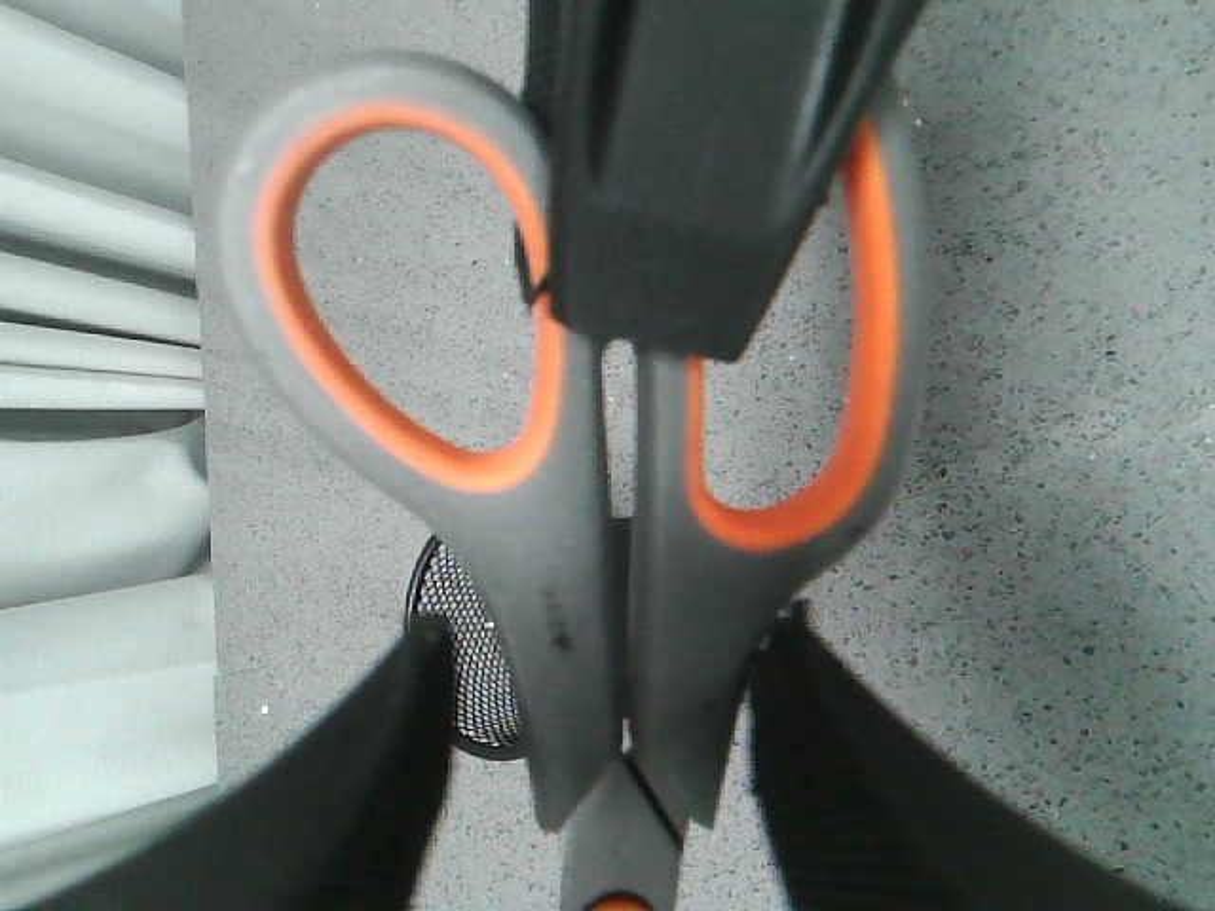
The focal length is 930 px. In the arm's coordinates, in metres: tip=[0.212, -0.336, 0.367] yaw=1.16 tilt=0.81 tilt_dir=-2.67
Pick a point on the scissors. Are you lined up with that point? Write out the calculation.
Scissors: pixel (572, 572)
Going straight down, the gripper lands at: (605, 683)
Offset right in the picture ≈ 0.010 m, after correcting for the viewing angle (in raw pixels, the point is left of the landing spot)
Offset up in the picture ≈ 0.015 m
Picture right, in the arm's axes = (cos(yaw), sin(yaw)) = (cos(1.16), sin(1.16)) = (0.399, 0.917)
Picture up, in the arm's axes = (-sin(yaw), cos(yaw)) = (-0.917, 0.399)
Move = offset right * picture right + offset up * picture up = 0.010 * (0.399, 0.917) + 0.015 * (-0.917, 0.399) = (-0.010, 0.015) m
New position = tip + move = (0.212, -0.336) + (-0.010, 0.015) = (0.202, -0.321) m
Length of the move = sqrt((-0.010)^2 + 0.015^2) = 0.018 m
Lined up (within 0.02 m)? 0.018 < 0.02, so yes
